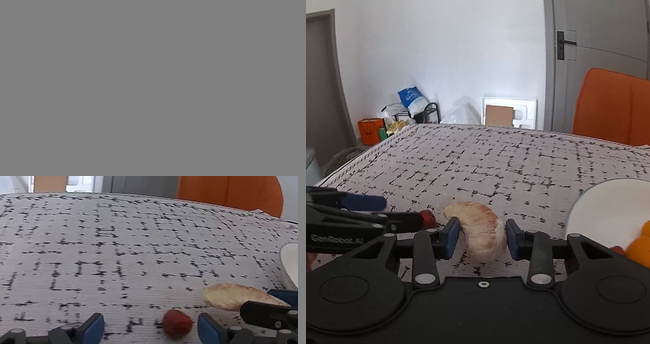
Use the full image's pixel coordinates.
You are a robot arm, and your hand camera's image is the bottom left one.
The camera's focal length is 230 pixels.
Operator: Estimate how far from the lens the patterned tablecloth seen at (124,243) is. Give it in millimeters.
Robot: Roughly 280 millimetres
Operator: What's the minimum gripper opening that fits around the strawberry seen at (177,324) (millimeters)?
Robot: Roughly 25 millimetres
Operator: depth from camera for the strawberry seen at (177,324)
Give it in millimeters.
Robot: Roughly 172 millimetres
